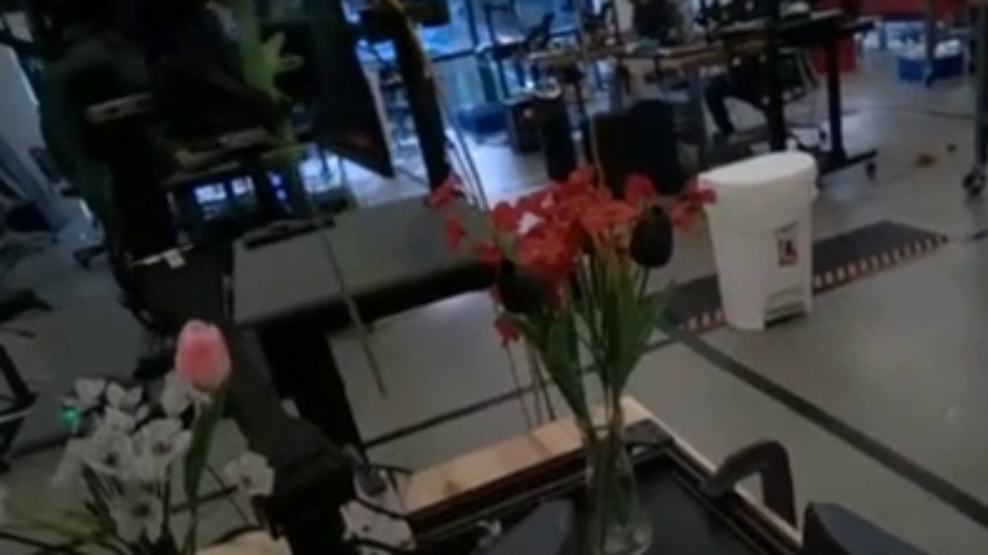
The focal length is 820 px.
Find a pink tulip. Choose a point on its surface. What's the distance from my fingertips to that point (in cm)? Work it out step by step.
Where the fingertips would meet: pixel (699, 536), depth: about 10.9 cm
Pink tulip: pixel (203, 353), depth: about 55.6 cm
Ahead = object depth - fingertip depth = 55.6 - 10.9 = 44.7 cm
Right of the fingertips: about -29.5 cm
Down from the fingertips: about -4.9 cm
Total distance = sqrt(ahead^2 + right^2 + down^2) = sqrt(44.7^2 + (-29.5)^2 + (-4.9)^2) = 53.8 cm
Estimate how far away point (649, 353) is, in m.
3.243
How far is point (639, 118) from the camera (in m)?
5.003
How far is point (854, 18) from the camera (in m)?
4.639
